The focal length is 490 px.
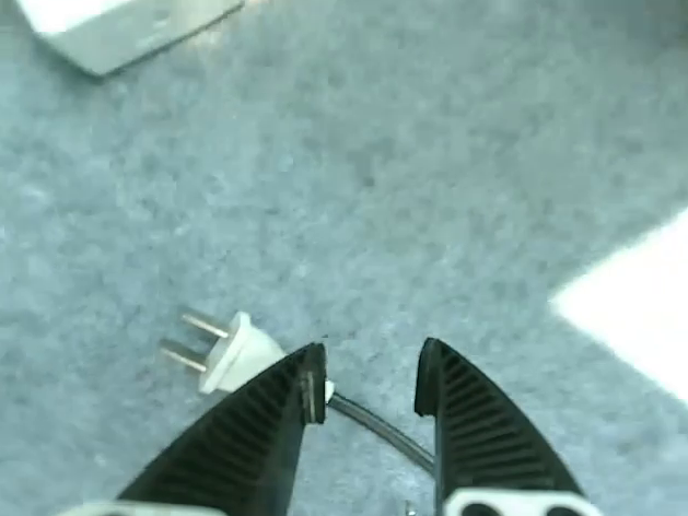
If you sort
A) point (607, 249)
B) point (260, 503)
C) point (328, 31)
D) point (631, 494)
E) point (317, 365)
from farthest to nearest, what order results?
point (631, 494)
point (607, 249)
point (328, 31)
point (317, 365)
point (260, 503)

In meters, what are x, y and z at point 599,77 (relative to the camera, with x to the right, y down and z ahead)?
(0.081, -0.057, 0.154)

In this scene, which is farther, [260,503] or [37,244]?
[37,244]

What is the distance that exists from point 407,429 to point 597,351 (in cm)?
7.4

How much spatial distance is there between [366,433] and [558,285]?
83 mm

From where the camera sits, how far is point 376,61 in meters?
0.143

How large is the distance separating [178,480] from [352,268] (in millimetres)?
86

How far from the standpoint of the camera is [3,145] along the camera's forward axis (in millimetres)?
134

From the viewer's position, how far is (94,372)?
0.152 meters

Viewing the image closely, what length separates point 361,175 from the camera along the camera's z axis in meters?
0.149

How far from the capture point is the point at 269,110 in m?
0.142

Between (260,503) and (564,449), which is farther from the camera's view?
(564,449)

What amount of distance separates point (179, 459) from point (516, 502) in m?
0.056

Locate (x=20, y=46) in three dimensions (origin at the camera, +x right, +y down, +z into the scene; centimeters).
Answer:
(-8.4, -5.5, 13.0)

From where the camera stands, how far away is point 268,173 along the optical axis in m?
0.145

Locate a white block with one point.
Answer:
(117, 19)

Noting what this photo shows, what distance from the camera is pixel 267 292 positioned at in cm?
15.3

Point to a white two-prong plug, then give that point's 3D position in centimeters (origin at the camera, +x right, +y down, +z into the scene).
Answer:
[231,349], at (-3.5, 2.8, 15.5)

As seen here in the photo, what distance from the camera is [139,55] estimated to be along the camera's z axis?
131mm
